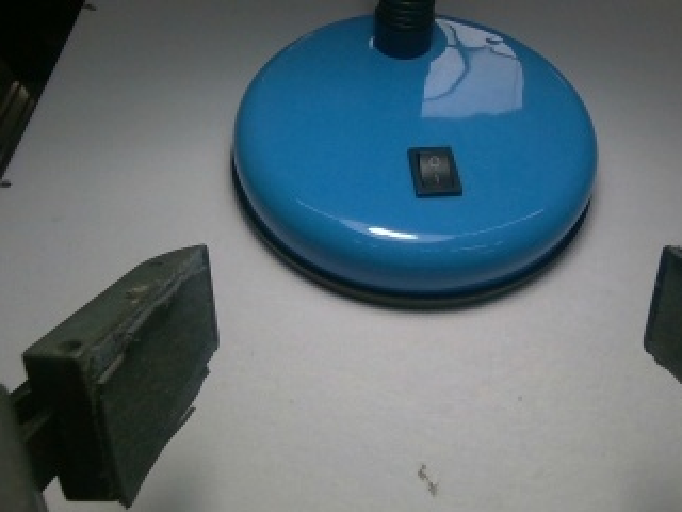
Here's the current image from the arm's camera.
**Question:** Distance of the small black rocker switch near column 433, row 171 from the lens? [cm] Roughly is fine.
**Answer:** about 15 centimeters

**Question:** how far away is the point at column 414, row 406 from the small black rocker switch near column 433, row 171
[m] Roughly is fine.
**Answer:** about 0.07 meters

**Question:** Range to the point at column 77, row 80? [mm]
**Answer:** about 221 millimeters

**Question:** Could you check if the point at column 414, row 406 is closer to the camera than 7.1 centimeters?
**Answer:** no

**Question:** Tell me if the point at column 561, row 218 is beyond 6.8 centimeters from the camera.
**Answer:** yes

